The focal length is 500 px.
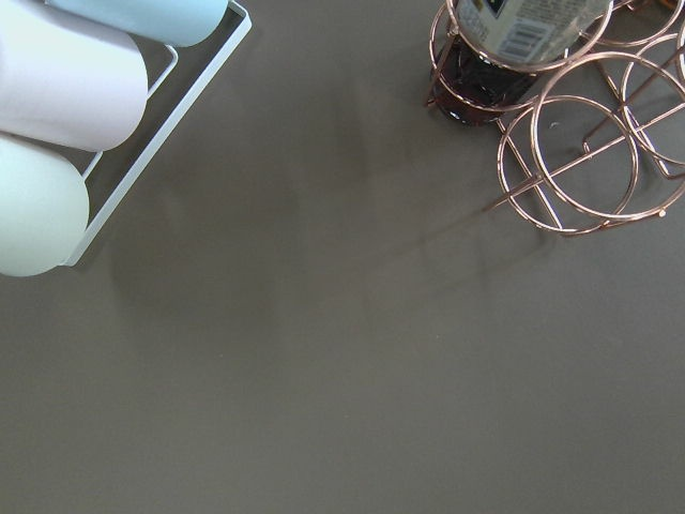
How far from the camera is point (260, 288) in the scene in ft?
1.199

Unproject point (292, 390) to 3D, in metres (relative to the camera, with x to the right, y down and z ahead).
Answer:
(-0.036, 0.094, 0.360)

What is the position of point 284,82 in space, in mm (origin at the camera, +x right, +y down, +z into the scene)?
(-44, -133, 375)

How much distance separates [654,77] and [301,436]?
1.030 feet

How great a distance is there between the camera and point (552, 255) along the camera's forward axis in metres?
0.365

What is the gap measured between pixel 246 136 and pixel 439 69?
150mm

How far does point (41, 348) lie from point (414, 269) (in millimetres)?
280

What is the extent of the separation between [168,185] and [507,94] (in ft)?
0.802

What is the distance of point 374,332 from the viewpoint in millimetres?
362

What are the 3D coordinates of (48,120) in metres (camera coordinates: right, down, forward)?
(-0.147, -0.070, 0.248)

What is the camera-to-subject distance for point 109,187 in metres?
0.370

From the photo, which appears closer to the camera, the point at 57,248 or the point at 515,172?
the point at 57,248

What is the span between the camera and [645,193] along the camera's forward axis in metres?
0.368

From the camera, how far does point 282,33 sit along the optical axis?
37.8 cm

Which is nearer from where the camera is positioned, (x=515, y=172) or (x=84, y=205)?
(x=84, y=205)

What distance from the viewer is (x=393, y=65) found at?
37.5 cm

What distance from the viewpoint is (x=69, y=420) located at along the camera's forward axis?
14.17 inches

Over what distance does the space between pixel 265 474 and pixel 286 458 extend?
0.060ft

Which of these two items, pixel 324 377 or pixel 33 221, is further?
pixel 324 377

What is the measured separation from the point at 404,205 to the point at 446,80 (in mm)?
92

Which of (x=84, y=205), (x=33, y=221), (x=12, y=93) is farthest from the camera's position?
(x=84, y=205)

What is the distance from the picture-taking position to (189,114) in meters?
0.374

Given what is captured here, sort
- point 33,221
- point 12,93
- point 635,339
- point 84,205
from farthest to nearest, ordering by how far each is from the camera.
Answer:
point 635,339
point 84,205
point 33,221
point 12,93
